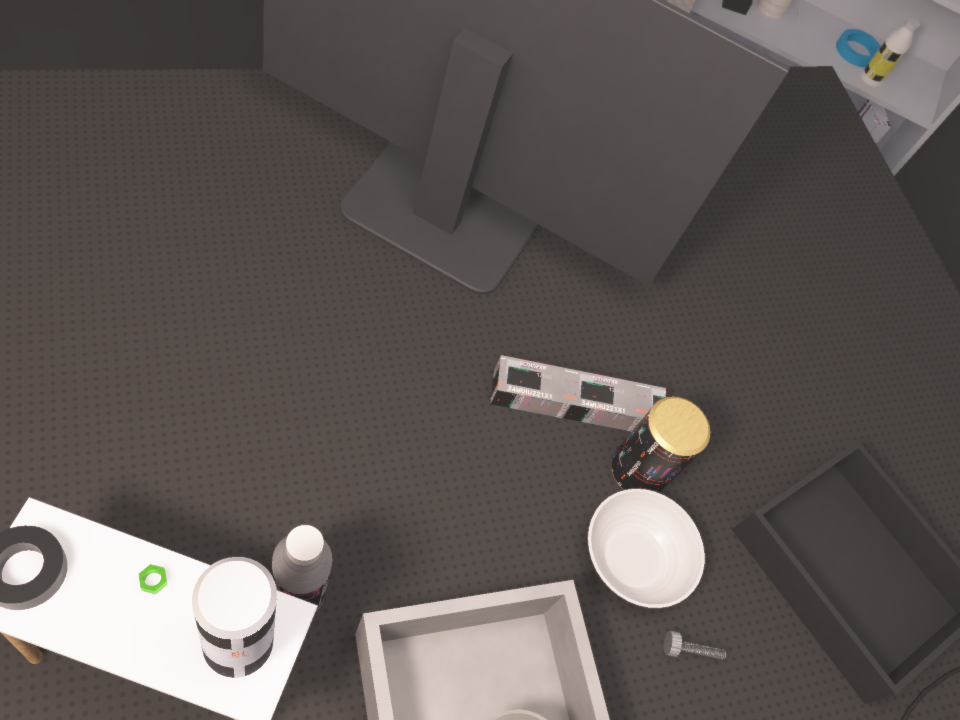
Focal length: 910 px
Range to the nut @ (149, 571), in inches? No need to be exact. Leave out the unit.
28
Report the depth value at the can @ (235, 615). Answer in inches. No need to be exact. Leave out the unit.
23
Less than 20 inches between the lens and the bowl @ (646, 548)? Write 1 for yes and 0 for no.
0
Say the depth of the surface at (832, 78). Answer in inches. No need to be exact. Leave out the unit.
57
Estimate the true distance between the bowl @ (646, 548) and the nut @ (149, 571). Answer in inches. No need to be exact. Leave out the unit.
20
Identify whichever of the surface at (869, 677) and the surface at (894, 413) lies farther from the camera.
surface at (894, 413)
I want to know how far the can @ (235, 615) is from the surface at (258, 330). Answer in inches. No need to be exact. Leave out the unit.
19
